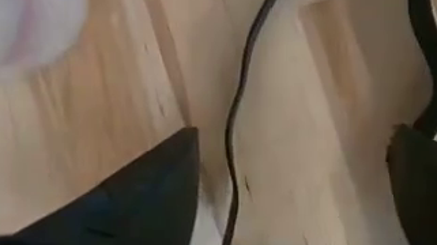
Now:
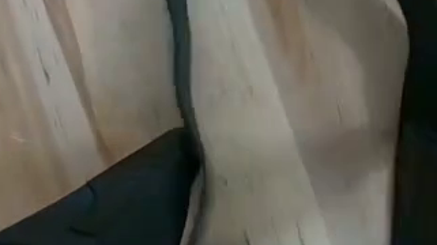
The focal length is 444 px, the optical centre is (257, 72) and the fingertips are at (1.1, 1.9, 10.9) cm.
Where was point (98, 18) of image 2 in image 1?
[199, 67]
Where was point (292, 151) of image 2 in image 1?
[342, 167]
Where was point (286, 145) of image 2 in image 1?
[337, 163]
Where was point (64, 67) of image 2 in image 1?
[174, 102]
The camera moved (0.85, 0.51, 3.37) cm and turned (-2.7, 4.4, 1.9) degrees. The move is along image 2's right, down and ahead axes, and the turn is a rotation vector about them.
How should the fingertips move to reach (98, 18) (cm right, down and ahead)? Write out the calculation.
Match in image 1: (199, 67)
Lens distortion: small
Corrected for the turn = (199, 67) rotated by (2.7, -4.4, -1.9) degrees = (163, 48)
Disparity in x = 163 − 98 = 65 px
Pixels from centre = 163 − 257 = -94 px
Depth = (focal length × move right − pixels from centre × move ahead) ÷ disparity = (444 × 0.85 − (-94) × 3.37) ÷ 65 = (377.4 − (-316.78)) ÷ 65 = 694.18 ÷ 65 = 10.7 cm
Right of the camera = (x − centre x) × depth ÷ focal length = (98 − 257) × 10.7 ÷ 444 = -3.8 cm
Down from the camera = (y − centre y) × depth ÷ focal length = (18 − 72) × 10.7 ÷ 444 = -1.3 cm
From the fingertips = (right, down, depth) − fingertips = (-3.8, -1.3, 10.7) − (1.1, 1.9, 10.9) = (-4.9, -3.2, -0.2) cm
Between the fingers? no
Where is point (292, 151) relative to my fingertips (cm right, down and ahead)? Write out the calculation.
Match in image 1: (342, 167)
Lens distortion: small, but the shift is too small to rely on once the turn is undone
Depth ≈ 10.9 cm
Right of the camera = (x − centre x) × depth ÷ focal length = (292 − 257) × 10.9 ÷ 444 = 0.9 cm
Down from the camera = (y − centre y) × depth ÷ focal length = (151 − 72) × 10.9 ÷ 444 = 1.9 cm
From the fingertips = (right, down, depth) − fingertips = (0.9, 1.9, 10.9) − (1.1, 1.9, 10.9) = (-0.2, 0.0, 0.0) cm
Between the fingers? yes
